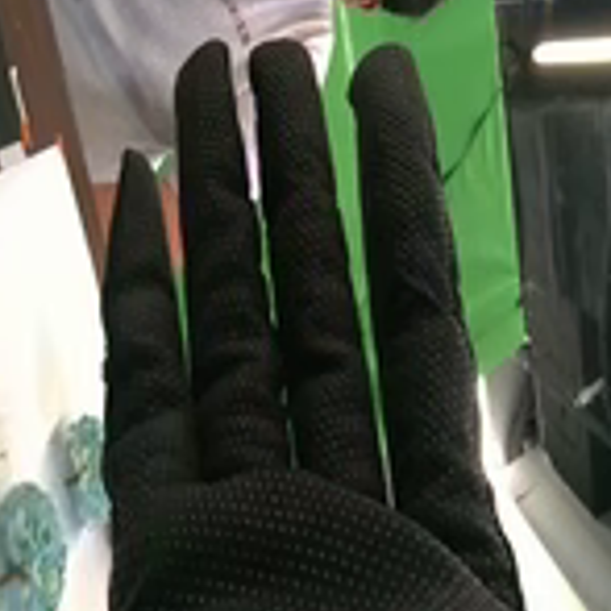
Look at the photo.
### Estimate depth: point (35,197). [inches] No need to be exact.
Roughly 14 inches.

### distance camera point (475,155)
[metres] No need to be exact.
Its depth is about 1.57 metres.

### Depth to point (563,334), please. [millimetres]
I'd estimate 3013 millimetres.

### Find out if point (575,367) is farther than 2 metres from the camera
Yes.

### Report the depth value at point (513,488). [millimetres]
I'd estimate 3851 millimetres.

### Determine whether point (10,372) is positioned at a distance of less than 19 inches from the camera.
Yes.

